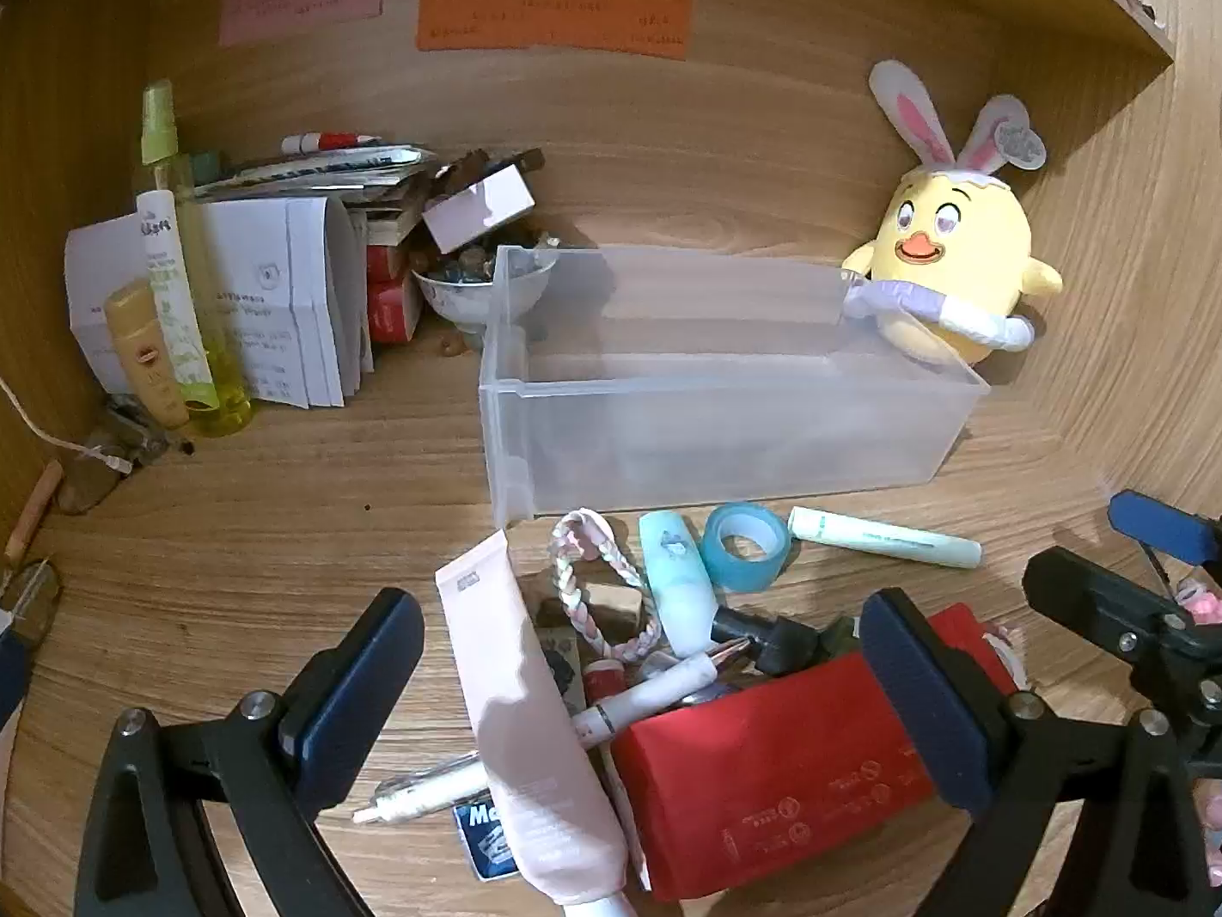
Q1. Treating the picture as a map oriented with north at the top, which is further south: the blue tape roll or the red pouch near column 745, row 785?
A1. The red pouch.

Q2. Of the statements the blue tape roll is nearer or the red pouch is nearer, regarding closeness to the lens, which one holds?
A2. The red pouch is nearer.

